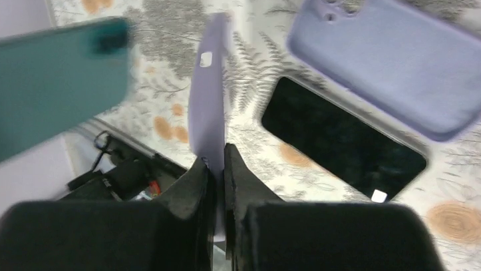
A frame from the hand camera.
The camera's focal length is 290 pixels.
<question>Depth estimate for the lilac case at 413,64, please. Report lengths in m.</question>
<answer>About 0.211 meters.</answer>
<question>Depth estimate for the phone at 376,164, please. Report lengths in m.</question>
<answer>About 0.253 meters.</answer>
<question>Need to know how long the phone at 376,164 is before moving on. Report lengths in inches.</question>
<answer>It comes to about 5.6 inches.</answer>
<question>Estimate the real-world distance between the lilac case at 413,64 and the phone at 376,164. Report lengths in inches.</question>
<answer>About 3.6 inches apart.</answer>
